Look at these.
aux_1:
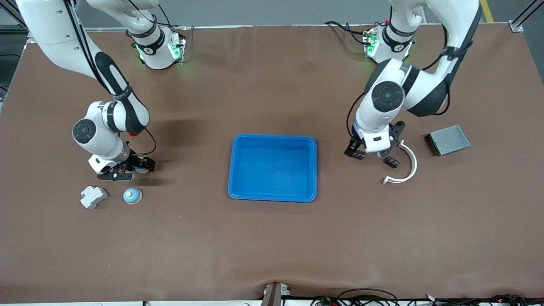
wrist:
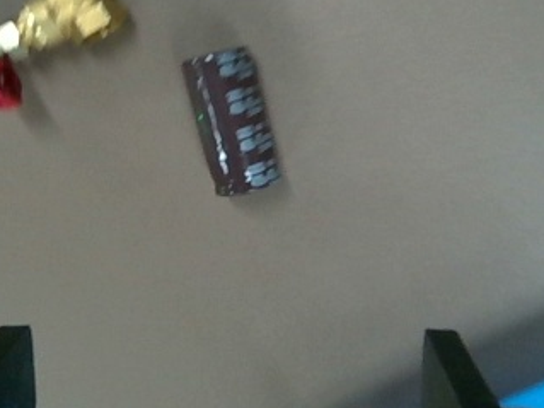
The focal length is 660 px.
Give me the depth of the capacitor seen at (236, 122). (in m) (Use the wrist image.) 0.279
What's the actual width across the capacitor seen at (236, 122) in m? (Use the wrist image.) 0.030
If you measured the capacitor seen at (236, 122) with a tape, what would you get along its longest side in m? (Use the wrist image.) 0.061
